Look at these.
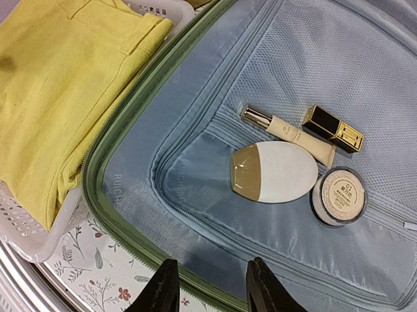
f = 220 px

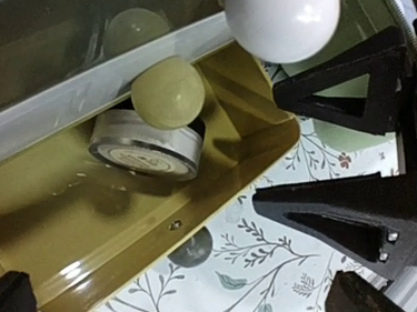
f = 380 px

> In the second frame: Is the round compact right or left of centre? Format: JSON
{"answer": "left"}
